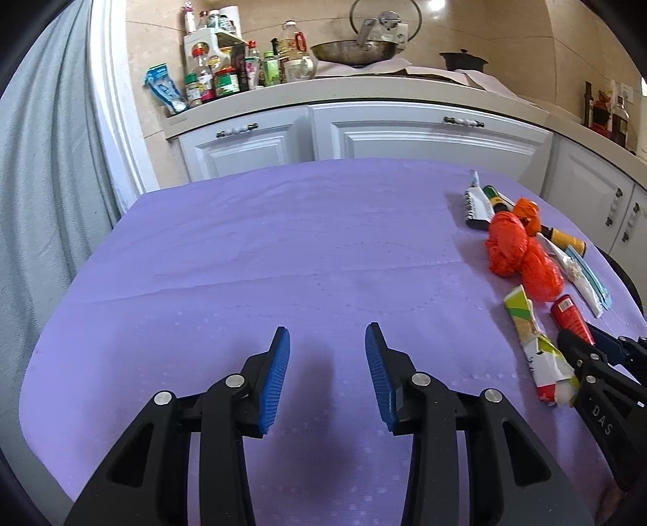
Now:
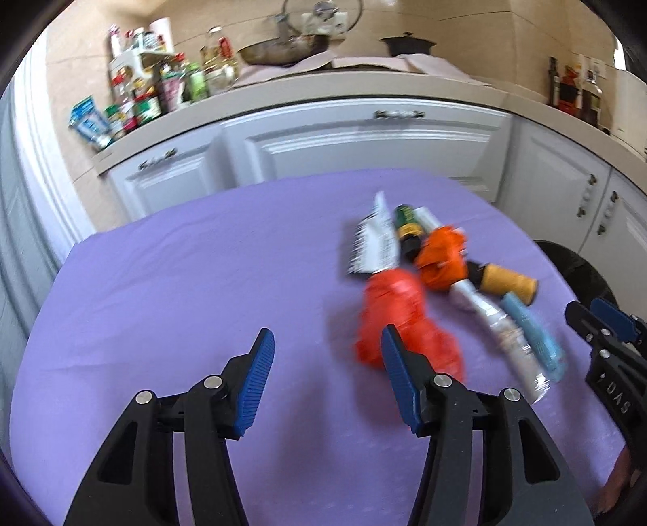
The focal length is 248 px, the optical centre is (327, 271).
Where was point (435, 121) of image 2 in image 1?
[491, 132]
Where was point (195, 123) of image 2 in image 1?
[279, 102]
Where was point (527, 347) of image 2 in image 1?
[587, 279]
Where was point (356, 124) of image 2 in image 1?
[427, 126]
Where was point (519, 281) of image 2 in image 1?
[575, 240]
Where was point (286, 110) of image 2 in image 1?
[370, 104]
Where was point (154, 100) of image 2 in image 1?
[234, 77]
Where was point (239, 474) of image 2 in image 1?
[419, 363]
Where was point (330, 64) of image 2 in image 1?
[404, 70]
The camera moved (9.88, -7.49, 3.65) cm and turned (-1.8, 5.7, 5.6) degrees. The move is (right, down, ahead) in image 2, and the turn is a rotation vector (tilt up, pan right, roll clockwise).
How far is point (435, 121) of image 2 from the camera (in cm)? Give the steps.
Same point in image 1: (491, 132)
Lens distortion: too large to triangulate
Estimated depth ≈ 48.6 cm
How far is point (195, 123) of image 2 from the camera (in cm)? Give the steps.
Same point in image 1: (279, 102)
Lens distortion: too large to triangulate
Estimated depth ≈ 44.0 cm
